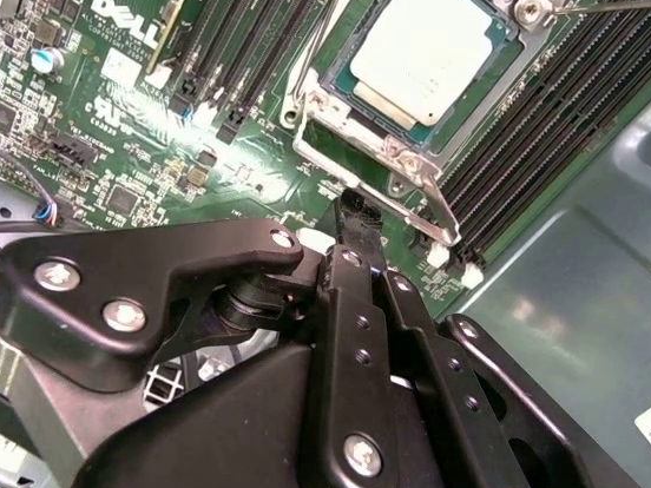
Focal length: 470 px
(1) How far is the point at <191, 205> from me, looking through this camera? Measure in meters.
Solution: Close to 0.213 m.
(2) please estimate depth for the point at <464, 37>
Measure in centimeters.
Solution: Roughly 17.4 cm from the viewpoint.
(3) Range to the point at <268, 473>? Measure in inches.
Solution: 2.4 in from the camera.
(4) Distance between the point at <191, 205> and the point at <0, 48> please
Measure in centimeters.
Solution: Best guess: 9.4 cm.
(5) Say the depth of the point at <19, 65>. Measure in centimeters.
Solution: Its depth is about 18.2 cm.
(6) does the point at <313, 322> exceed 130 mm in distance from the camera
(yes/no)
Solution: No.
